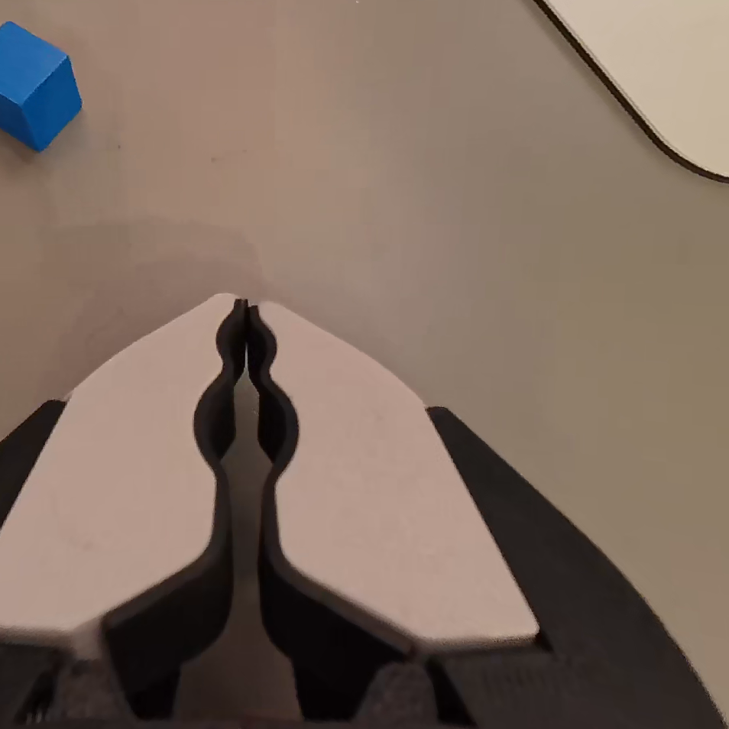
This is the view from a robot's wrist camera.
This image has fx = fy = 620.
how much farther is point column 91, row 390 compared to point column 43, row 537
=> Roughly 2 centimeters farther from the camera.
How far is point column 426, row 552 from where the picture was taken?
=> Close to 8 centimeters.
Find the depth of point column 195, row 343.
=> Around 11 centimeters.
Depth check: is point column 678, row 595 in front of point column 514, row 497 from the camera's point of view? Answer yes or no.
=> No
